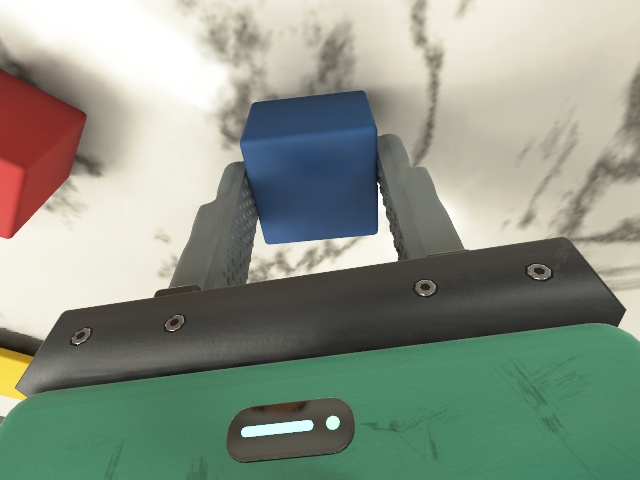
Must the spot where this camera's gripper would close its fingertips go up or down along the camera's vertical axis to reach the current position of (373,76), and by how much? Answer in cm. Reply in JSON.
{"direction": "up", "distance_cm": 3.9}

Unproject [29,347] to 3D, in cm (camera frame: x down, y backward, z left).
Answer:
(8.0, -28.4, 21.7)

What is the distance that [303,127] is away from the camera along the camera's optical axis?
0.457 ft

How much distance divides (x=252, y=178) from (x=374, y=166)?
0.047 meters

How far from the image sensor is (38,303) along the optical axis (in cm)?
25.3

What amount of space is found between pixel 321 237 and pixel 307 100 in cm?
5.8

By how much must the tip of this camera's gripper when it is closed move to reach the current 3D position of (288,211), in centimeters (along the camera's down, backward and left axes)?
(1.9, 0.6, 1.0)

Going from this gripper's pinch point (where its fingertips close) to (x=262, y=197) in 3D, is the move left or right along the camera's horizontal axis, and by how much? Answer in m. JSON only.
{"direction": "left", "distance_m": 0.020}

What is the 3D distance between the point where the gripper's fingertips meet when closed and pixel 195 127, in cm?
6.0

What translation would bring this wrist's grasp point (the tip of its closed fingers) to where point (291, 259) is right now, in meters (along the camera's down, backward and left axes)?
(0.042, -0.068, 0.015)

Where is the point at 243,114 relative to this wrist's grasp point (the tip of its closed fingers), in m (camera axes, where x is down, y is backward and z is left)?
(-0.026, -0.009, 0.032)

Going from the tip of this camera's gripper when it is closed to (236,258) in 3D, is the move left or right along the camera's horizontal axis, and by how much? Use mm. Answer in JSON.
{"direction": "left", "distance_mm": 25}

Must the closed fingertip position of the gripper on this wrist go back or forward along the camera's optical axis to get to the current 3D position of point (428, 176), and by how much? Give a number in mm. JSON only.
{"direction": "back", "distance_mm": 39}

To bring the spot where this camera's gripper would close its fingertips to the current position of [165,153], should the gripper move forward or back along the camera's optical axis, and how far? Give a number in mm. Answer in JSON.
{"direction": "forward", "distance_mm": 21}

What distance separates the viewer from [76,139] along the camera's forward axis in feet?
0.560

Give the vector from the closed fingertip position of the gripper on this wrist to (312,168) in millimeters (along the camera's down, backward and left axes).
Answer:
(3, 19, 0)

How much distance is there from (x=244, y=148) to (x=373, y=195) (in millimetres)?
53

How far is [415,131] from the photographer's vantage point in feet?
0.583

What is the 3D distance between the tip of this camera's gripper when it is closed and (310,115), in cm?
2.3

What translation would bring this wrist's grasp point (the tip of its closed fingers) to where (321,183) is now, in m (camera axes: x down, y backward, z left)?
(0.008, 0.015, -0.003)
